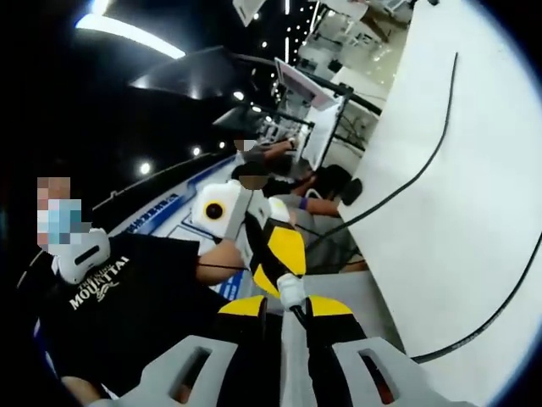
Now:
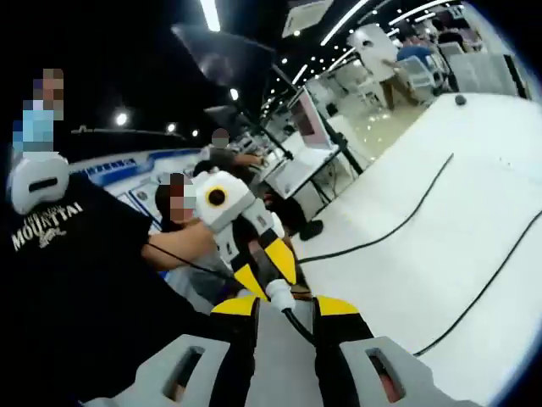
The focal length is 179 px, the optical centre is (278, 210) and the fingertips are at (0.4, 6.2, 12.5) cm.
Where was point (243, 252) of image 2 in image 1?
[256, 251]
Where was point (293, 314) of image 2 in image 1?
[302, 310]
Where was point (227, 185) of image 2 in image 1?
[218, 195]
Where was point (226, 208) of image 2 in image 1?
[229, 215]
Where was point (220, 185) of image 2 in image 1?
[212, 199]
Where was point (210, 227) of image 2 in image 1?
[226, 238]
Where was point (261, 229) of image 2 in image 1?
[262, 222]
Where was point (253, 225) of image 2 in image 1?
[257, 219]
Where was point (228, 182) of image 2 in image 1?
[218, 192]
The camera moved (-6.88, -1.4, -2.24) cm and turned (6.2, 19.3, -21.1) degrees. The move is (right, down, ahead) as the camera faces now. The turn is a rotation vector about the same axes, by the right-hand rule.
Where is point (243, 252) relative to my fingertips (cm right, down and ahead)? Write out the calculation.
Same point in image 1: (256, 251)
Lens distortion: small
Without the rotation = (256, 251) rotated by (-6.2, -19.3, 21.1) degrees = (169, 253)
Parallax in x = 169 - 243 = -74 px
Pixels from centre = 169 - 278 = -109 px
Depth = (focal length · move right - pixels from centre · move ahead) / parallax = (179 · (-6.88) - (-109) · (-2.24)) / (-74) = (-1231.52 - 244.16) / (-74) = -1475.68 / (-74) = 19.9 cm
Right of the camera ≈ -4.1 cm
Down from the camera ≈ 4.8 cm
From the fingertips = (right, down, depth) - fingertips = (-4.1, 4.8, 19.9) - (0.4, 6.2, 12.5) = (-4.5, -1.4, 7.4) cm
Is that point where the fingertips would close? no
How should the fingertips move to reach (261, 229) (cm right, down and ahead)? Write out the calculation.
Same point in image 1: (262, 222)
Lens distortion: small
Without the rotation = (262, 222) rotated by (-6.2, -19.3, 21.1) degrees = (190, 224)
Parallax in x = 190 - 261 = -71 px
Pixels from centre = 190 - 278 = -88 px
Depth = (focal length · move right - pixels from centre · move ahead) / parallax = (179 · (-6.88) - (-88) · (-2.24)) / (-71) = (-1231.52 - 197.12) / (-71) = -1428.64 / (-71) = 20.1 cm
Right of the camera = (x - centre x) · depth / focal length = (261 - 278) · 20.1 / 179 = -1.9 cm
Down from the camera = (y - centre y) · depth / focal length = (229 - 210) · 20.1 / 179 = 2.1 cm
From the fingertips = (right, down, depth) - fingertips = (-1.9, 2.1, 20.1) - (0.4, 6.2, 12.5) = (-2.3, -4.1, 7.6) cm
Is that point where the fingertips would close? no
